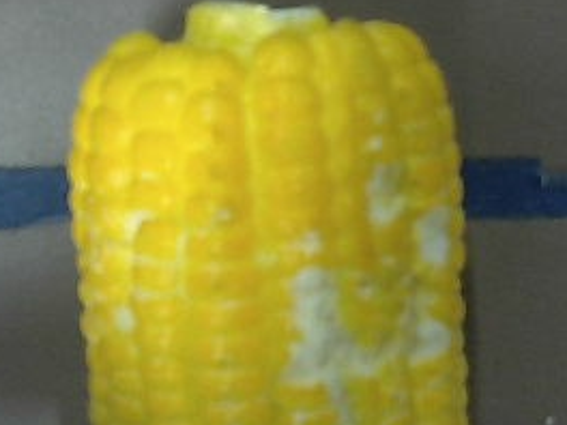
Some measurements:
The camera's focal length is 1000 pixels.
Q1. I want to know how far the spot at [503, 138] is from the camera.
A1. 158 millimetres

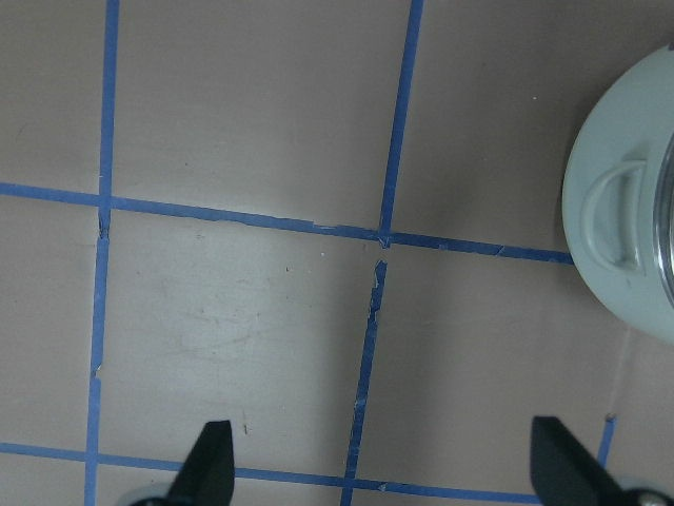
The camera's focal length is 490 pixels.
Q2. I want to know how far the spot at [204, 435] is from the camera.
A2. 135 millimetres

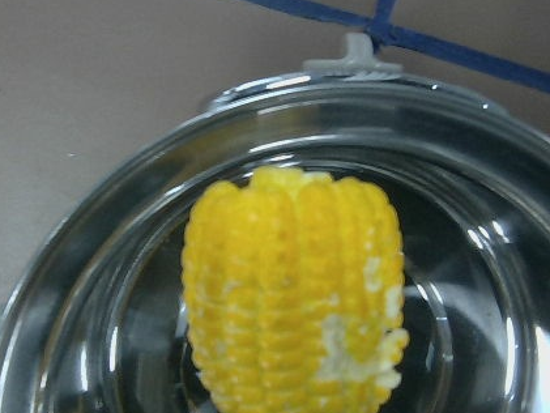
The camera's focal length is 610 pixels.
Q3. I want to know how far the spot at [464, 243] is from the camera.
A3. 277 millimetres

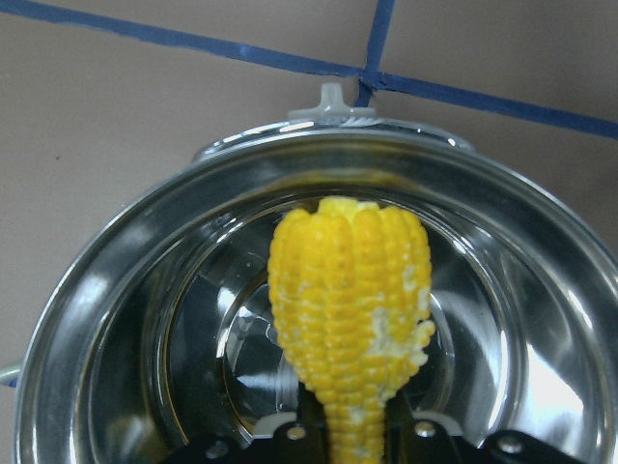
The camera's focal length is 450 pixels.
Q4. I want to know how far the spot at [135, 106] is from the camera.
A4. 281 millimetres

